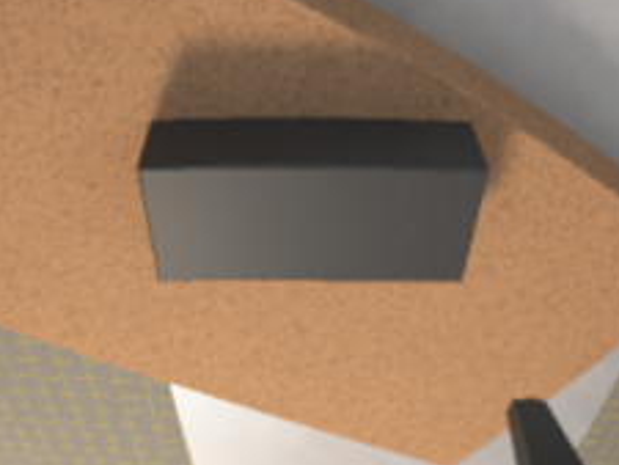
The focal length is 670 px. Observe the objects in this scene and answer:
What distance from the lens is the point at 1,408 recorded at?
30.5 centimetres

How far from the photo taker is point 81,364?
28.1 cm

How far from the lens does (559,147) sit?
181mm

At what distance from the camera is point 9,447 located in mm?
330

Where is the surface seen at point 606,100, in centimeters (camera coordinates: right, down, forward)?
(9.3, -4.3, 19.6)

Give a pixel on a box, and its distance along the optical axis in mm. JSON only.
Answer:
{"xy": [312, 199], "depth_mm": 160}

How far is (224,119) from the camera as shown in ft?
0.551

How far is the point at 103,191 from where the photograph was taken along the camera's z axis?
0.603 feet

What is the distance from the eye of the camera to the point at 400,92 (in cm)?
16.6

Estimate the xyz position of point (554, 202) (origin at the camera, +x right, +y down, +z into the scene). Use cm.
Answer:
(7.1, -1.0, 18.9)

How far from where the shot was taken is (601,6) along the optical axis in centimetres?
17.5
